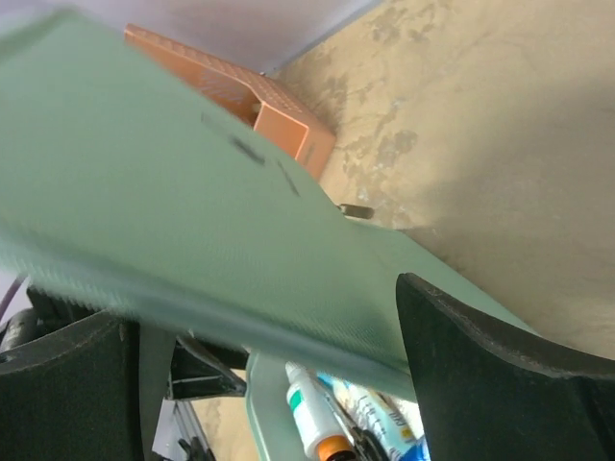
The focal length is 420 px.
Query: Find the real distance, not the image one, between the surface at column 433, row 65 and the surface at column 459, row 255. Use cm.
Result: Roughly 19.1 cm in a straight line.
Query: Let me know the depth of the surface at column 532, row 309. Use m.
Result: Roughly 0.268 m from the viewpoint.
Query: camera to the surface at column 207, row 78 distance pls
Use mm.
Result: Approximately 706 mm.
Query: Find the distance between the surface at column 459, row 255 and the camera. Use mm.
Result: I'd estimate 329 mm.
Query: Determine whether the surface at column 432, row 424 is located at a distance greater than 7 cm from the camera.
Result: Yes.
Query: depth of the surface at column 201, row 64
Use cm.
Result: Looks like 65.2 cm.
